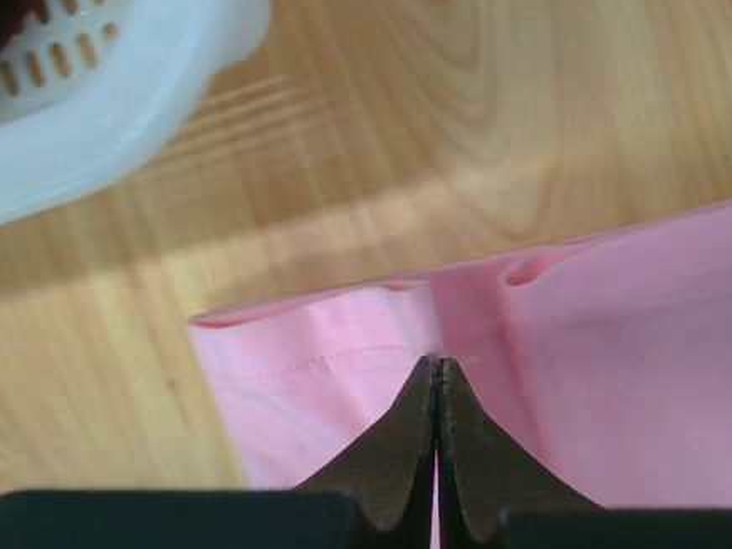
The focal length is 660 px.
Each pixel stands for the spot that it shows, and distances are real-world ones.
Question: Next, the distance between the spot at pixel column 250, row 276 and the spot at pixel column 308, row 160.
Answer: 0.041 meters

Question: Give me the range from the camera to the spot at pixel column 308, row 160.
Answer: 0.200 meters

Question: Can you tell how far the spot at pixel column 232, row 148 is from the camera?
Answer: 0.206 meters

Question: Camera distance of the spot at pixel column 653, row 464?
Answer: 0.182 meters

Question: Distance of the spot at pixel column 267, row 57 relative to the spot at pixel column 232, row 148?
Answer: 0.029 meters

